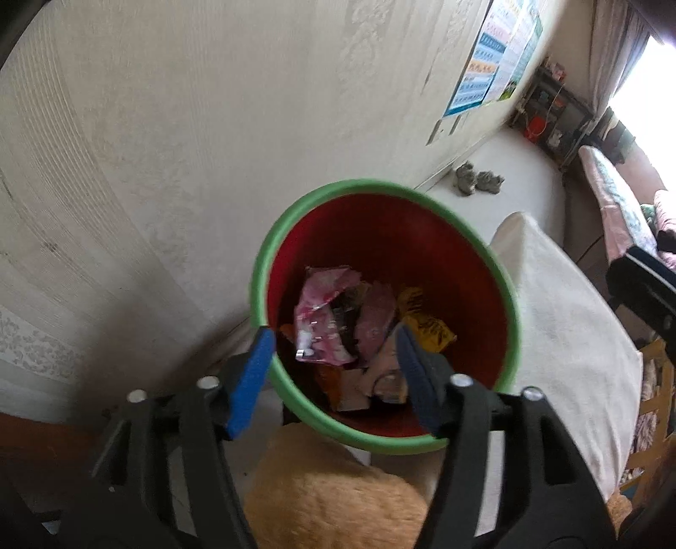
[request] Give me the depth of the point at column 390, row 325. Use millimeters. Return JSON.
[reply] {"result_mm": 304}
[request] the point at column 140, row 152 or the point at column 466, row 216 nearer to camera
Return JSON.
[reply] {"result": "point at column 140, row 152"}
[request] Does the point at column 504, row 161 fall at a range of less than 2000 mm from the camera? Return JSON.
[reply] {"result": true}
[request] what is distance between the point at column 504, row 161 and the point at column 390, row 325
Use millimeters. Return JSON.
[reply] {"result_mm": 1626}
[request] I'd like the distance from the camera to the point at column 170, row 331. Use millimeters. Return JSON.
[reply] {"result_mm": 362}
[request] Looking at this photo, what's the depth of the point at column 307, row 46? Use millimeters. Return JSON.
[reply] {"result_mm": 192}
